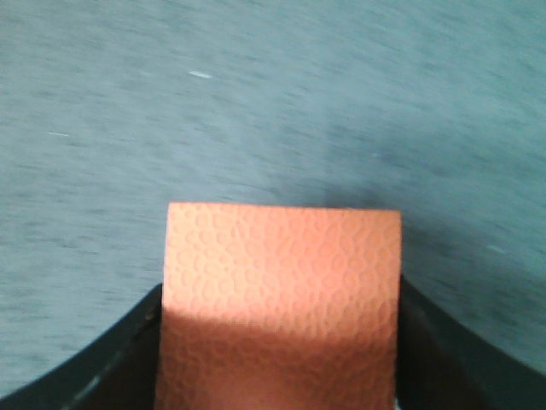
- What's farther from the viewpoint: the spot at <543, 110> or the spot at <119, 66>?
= spot at <119, 66>
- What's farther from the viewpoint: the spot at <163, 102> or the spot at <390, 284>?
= spot at <163, 102>
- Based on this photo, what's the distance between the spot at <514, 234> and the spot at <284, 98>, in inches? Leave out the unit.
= 5.3
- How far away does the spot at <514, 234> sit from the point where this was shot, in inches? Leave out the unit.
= 8.0
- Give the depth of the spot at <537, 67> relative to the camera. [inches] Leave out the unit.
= 8.6
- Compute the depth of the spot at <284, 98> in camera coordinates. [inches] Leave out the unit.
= 9.1
